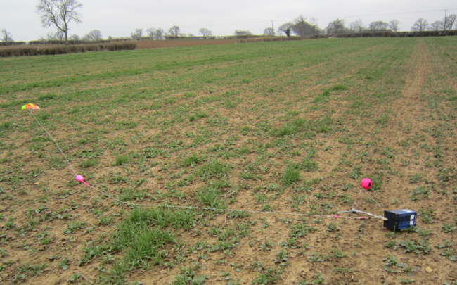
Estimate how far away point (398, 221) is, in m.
2.770
